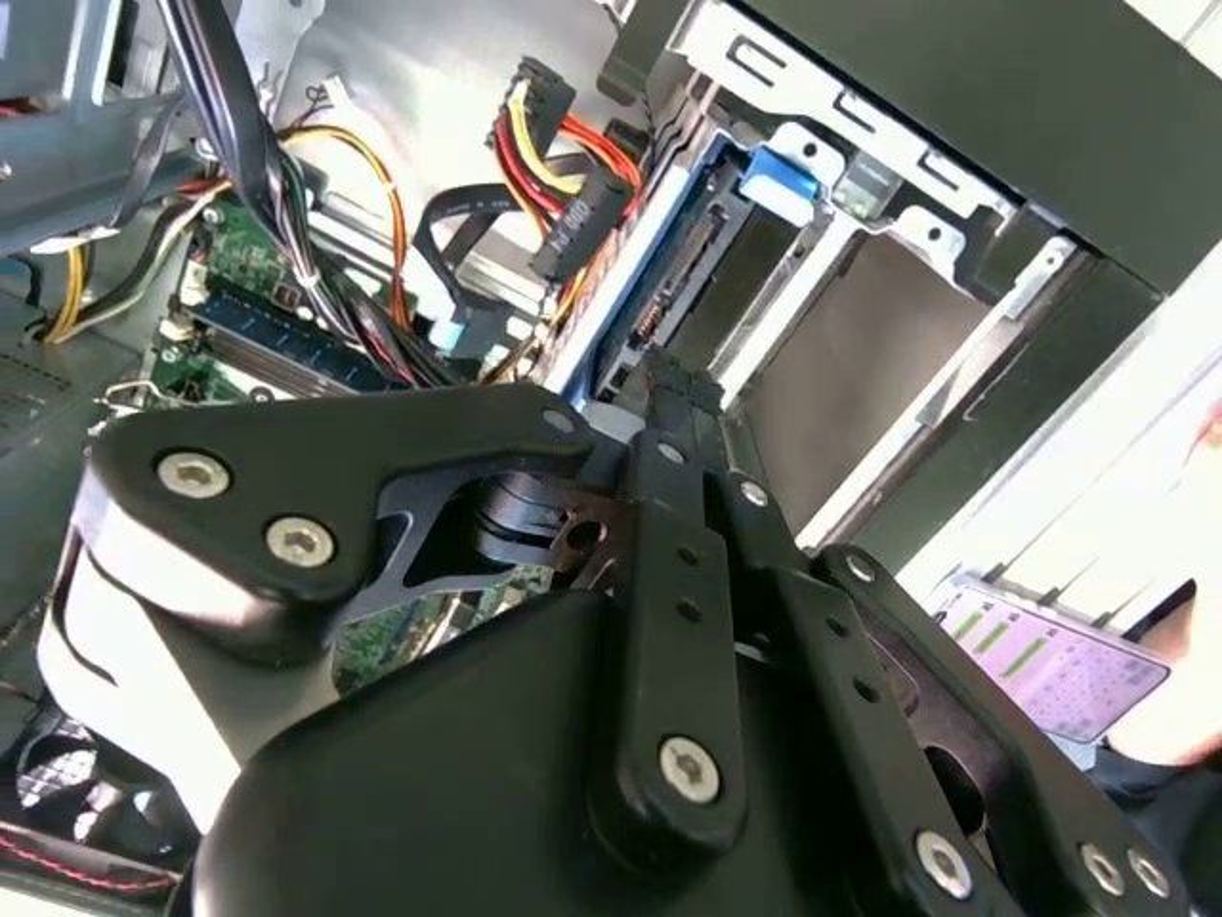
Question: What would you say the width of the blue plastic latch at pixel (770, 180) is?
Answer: Approx. 1.6 cm

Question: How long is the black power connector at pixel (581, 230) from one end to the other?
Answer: Approx. 2.4 cm

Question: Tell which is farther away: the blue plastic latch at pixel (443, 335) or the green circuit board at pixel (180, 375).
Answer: The green circuit board

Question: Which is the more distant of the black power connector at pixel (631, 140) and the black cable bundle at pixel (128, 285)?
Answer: The black cable bundle

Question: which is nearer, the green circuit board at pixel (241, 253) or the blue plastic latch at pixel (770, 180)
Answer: The blue plastic latch

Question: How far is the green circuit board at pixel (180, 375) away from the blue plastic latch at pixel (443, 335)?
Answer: Approx. 24.7 cm

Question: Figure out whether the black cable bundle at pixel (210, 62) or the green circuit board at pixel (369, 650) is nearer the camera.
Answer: The black cable bundle

